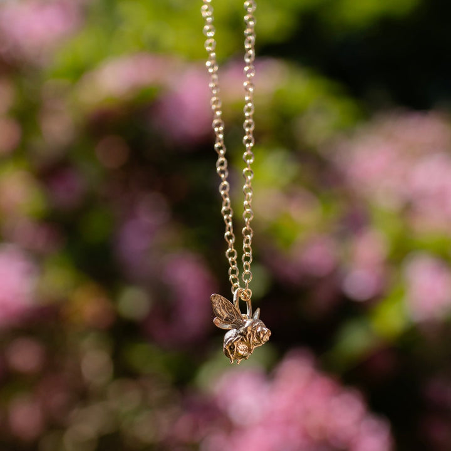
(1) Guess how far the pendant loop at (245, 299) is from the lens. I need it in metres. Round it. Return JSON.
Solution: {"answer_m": 0.16}
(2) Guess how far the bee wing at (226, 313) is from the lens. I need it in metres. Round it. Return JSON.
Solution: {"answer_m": 0.16}
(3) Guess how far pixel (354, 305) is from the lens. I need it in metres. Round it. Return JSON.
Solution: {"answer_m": 0.22}
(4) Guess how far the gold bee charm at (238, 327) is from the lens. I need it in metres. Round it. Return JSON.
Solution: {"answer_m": 0.16}
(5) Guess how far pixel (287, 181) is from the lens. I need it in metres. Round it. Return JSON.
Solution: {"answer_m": 0.22}
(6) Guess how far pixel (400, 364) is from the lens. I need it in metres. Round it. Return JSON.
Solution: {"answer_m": 0.22}
